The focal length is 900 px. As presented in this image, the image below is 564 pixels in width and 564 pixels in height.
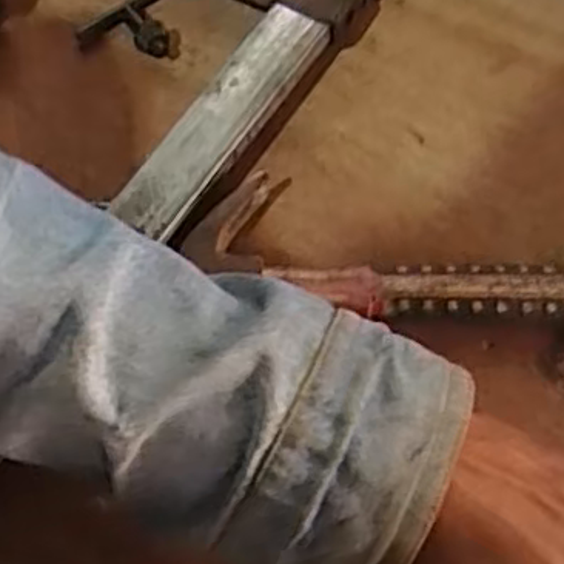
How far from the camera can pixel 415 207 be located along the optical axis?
406mm

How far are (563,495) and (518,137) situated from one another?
0.204 meters

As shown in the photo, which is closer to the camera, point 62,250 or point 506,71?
point 62,250

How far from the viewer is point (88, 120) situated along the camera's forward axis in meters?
0.430

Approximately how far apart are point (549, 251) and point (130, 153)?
7.78 inches

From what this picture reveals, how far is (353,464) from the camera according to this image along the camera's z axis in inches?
9.99

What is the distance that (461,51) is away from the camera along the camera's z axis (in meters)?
0.438

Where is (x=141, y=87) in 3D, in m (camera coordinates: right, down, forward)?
(-0.067, -0.092, 0.434)

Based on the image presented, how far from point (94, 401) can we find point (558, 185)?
0.246 m

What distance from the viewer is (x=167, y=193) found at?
0.384m

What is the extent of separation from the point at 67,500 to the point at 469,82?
262 mm

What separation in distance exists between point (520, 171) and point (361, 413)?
0.193m

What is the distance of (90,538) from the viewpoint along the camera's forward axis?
1.170 feet

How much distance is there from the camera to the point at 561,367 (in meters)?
0.379

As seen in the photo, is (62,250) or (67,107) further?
(67,107)

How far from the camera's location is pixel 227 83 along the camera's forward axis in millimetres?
402

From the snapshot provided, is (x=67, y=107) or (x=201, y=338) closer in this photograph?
(x=201, y=338)

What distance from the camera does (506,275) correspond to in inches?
14.52

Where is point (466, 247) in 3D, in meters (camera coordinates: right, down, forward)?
(0.082, -0.015, 0.397)

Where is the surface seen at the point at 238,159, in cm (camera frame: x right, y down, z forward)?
(-1.9, -5.4, 40.1)

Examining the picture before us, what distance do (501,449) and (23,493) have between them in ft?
0.646
